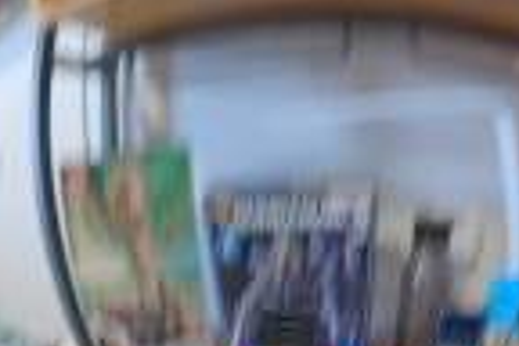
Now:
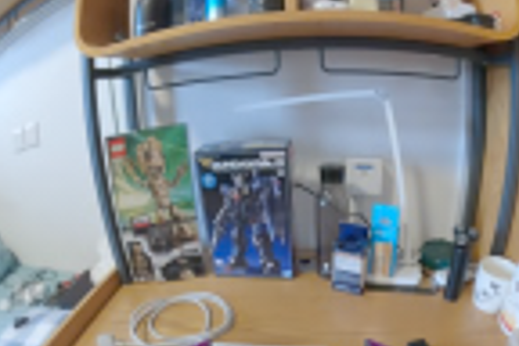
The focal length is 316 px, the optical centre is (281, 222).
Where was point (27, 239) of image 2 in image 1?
out of view
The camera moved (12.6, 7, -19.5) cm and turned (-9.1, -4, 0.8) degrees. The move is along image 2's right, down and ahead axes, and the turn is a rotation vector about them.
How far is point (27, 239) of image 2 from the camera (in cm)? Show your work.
Match in image 1: out of view, so can't triangulate
Estimated depth ≈ 103.5 cm
